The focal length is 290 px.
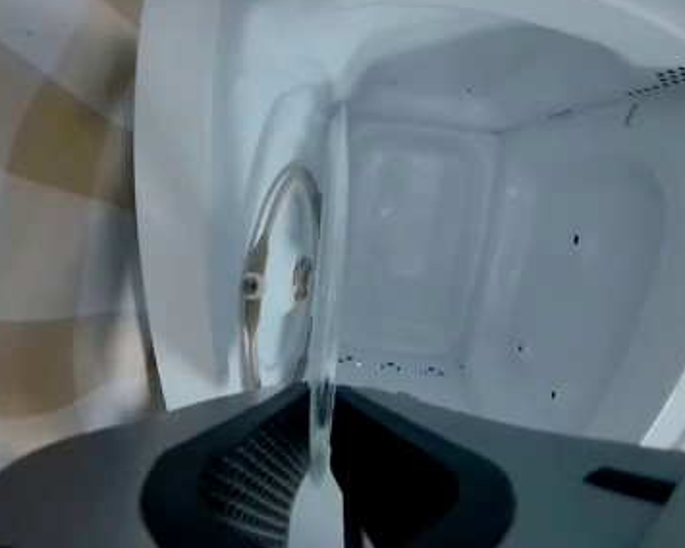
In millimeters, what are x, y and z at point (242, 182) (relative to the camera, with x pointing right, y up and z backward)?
(-36, 33, -98)

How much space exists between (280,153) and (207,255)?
8.4cm

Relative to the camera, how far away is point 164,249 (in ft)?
0.264

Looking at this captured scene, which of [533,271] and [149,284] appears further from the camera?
[533,271]

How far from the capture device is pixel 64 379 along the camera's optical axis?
0.069m

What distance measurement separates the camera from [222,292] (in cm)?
9.5

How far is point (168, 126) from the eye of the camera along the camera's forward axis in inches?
2.65

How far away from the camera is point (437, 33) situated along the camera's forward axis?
0.121 m

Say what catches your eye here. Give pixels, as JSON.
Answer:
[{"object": "plate", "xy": [321, 269]}]

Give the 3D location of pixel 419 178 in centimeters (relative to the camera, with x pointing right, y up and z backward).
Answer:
(8.5, 10.3, -30.4)

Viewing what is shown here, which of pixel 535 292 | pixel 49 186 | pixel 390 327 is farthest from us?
pixel 390 327

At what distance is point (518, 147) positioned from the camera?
0.768ft

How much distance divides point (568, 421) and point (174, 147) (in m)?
0.257

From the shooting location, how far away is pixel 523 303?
24.4 cm

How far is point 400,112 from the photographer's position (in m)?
0.257

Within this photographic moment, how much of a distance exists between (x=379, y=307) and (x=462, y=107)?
233 mm

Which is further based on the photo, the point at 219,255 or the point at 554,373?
the point at 554,373
